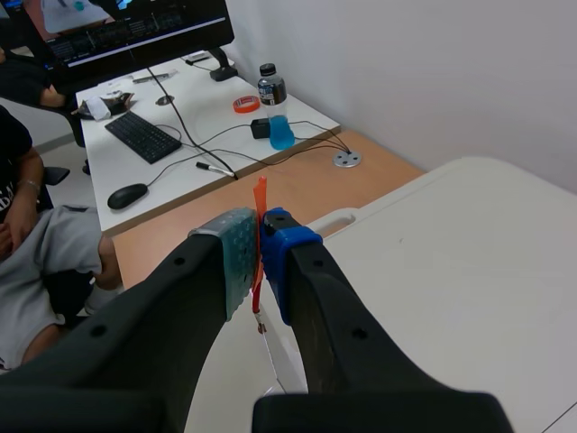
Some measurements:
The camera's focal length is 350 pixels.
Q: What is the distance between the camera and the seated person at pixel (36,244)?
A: ~102.5 cm
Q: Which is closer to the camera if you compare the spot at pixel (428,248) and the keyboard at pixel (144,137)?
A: the spot at pixel (428,248)
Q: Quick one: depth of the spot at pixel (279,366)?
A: ~33.6 cm
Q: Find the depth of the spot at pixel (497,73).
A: ~56.5 cm
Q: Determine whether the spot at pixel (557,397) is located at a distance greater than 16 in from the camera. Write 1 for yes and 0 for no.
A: 0
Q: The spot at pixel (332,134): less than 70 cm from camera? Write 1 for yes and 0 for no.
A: 0
